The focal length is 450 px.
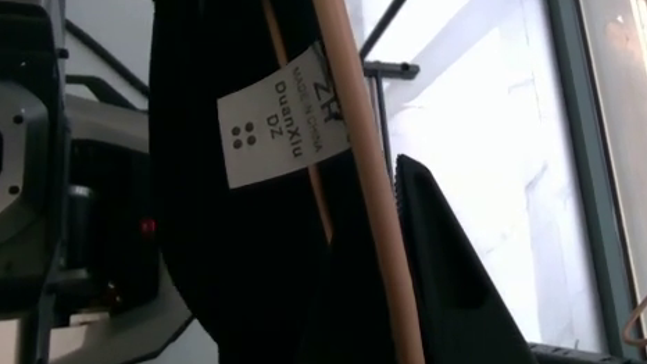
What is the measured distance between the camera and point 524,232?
4.283 ft

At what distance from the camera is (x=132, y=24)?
3.786 ft

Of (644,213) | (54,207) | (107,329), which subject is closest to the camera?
(54,207)

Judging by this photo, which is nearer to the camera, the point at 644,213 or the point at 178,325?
the point at 178,325

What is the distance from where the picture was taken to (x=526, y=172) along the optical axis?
1350 mm

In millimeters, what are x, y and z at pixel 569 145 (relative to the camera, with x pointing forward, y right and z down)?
(1405, 795, -119)

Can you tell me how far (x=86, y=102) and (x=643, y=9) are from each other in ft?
4.88

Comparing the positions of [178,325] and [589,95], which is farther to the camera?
[589,95]

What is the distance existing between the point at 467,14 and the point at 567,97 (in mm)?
427

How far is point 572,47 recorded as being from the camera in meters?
1.43

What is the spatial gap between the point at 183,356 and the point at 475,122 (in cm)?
101.3

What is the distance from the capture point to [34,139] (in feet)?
1.34

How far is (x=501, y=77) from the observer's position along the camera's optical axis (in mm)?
1404

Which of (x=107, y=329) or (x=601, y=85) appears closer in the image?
(x=107, y=329)

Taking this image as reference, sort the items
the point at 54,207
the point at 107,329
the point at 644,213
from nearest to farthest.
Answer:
the point at 54,207 < the point at 107,329 < the point at 644,213

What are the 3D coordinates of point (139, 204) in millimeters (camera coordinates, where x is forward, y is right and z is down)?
(871, -345, 43)

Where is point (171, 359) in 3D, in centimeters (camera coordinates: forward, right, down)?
(103.1, -33.8, 39.7)

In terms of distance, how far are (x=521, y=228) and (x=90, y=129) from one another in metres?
1.14

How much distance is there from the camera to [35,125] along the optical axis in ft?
1.35

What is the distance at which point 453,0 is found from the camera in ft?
4.66

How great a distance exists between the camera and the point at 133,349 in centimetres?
82.1

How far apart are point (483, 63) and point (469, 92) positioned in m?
0.12

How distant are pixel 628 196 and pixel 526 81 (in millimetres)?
469
